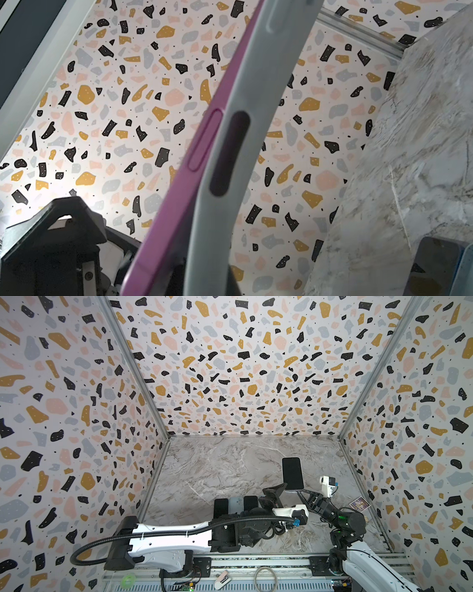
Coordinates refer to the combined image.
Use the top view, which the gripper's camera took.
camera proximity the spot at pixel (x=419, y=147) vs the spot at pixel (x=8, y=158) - the spot at pixel (x=419, y=147)
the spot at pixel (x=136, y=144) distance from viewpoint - 0.855 meters
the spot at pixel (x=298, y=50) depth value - 0.073 meters
